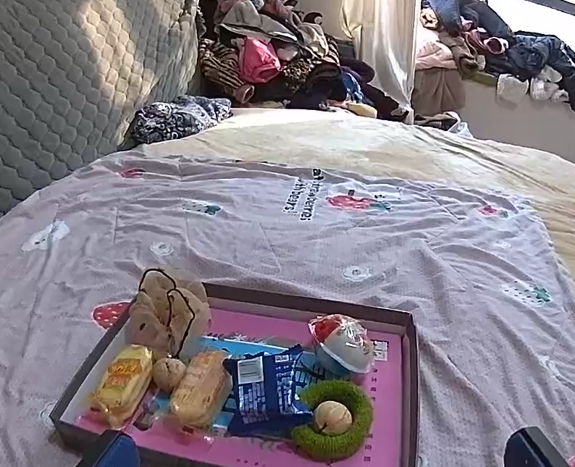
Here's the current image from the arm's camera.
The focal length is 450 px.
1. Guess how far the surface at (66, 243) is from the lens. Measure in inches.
25.0
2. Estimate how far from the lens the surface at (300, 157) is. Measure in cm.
110.3
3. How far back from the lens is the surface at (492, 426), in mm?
342
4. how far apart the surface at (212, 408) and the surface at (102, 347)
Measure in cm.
13.9
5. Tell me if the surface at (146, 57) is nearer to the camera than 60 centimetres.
No.
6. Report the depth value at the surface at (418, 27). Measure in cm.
232.9
